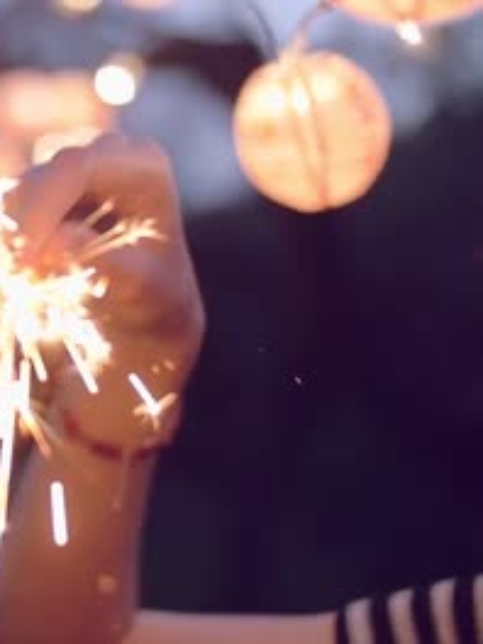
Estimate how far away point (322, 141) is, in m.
1.279
